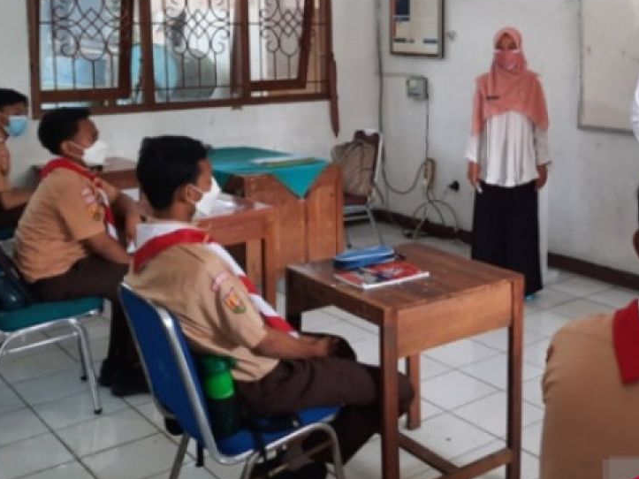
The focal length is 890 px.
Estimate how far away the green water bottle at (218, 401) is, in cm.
215.4
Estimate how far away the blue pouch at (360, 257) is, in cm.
268.9
